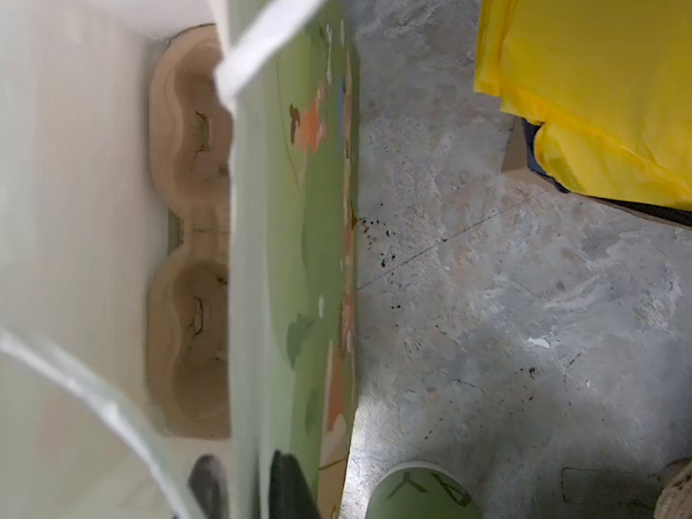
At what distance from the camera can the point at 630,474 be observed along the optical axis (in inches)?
13.17

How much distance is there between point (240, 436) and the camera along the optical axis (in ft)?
0.28

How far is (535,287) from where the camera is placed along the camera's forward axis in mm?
327

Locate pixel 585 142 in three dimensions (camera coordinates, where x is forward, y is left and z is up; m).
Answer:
(0.242, -0.100, 0.049)

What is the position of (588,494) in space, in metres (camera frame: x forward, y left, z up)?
(0.338, -0.130, -0.120)

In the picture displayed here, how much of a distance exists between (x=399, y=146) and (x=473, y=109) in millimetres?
46

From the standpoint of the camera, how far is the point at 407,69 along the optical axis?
0.32 metres

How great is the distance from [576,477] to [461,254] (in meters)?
0.13

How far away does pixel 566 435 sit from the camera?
1.101 feet

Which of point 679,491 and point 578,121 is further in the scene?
point 679,491

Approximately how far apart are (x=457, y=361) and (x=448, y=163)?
11.1 centimetres

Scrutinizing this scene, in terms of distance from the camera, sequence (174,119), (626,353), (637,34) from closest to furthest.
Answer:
(637,34), (174,119), (626,353)

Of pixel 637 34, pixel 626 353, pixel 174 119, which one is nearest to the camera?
pixel 637 34

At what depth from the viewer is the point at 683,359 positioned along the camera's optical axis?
32.6 cm

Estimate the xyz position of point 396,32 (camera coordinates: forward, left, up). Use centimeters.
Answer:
(31.5, -3.0, 13.3)

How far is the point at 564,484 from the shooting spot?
0.34 meters

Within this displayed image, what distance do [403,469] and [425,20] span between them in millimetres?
255

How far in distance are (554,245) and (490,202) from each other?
0.04 m

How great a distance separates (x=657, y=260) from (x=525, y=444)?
0.12 m

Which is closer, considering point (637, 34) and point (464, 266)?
point (637, 34)

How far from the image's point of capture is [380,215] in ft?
1.08

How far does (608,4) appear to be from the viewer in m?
0.23
